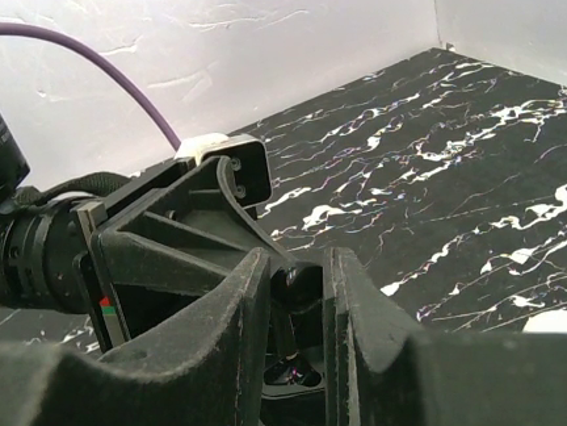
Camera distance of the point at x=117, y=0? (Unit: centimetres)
Roughly 61.1cm from the viewpoint.

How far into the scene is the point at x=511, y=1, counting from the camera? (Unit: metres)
It's 0.642m away.

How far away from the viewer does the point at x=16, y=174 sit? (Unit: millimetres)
Around 257mm.

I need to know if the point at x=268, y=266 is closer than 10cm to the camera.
no

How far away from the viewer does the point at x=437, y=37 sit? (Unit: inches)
The depth is 31.6in.

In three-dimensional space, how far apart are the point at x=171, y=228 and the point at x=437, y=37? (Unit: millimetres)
Somewhere around 716mm.

